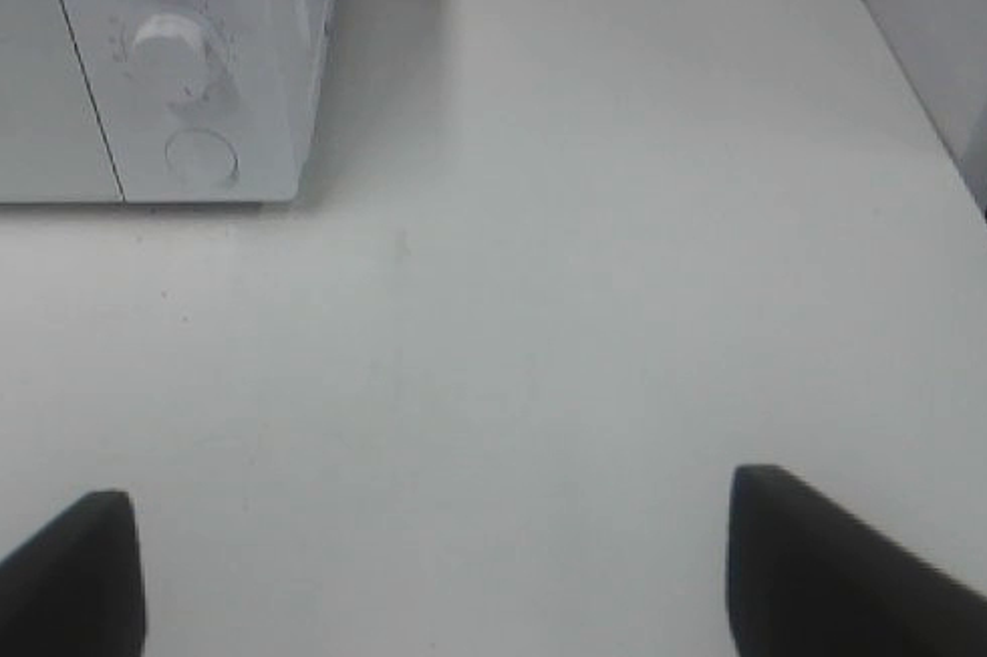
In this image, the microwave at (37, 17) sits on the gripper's left.
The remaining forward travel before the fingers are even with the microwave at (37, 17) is thirty-seven centimetres.
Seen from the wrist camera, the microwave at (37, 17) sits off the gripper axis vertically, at two centimetres up.
